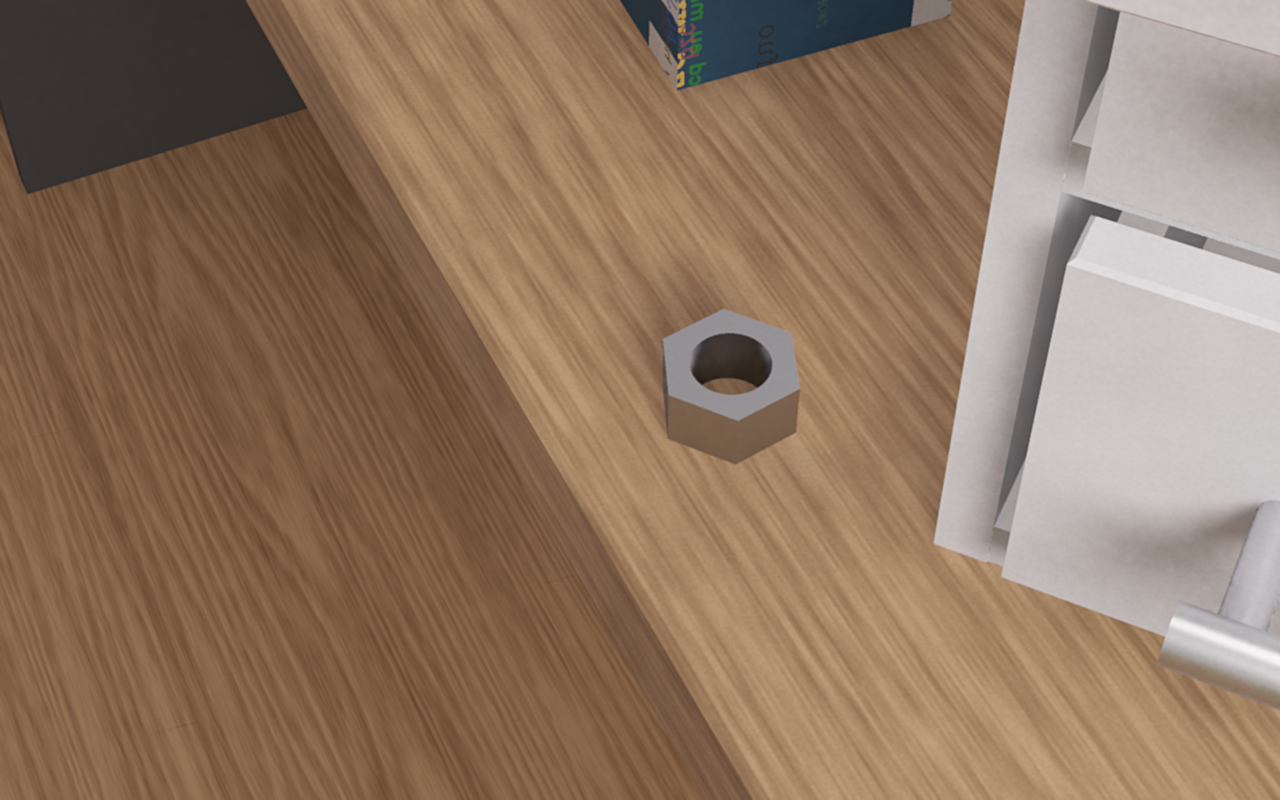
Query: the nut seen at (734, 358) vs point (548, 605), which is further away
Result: point (548, 605)
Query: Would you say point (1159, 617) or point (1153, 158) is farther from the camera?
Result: point (1159, 617)
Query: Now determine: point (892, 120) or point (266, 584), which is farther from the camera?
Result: point (266, 584)
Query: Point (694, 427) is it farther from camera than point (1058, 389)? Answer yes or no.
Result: yes
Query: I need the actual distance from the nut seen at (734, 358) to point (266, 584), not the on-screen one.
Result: ~77.6 centimetres
